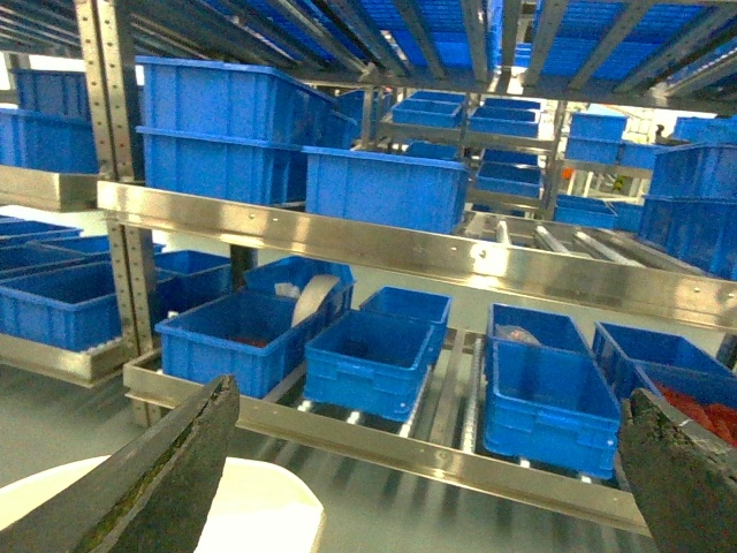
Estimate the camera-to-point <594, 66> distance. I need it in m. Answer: roughly 1.33 metres
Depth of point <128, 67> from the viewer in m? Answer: roughly 1.24 metres
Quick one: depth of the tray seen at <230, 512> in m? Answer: roughly 0.27 metres
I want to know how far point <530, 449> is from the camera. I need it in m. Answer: roughly 1.20 metres
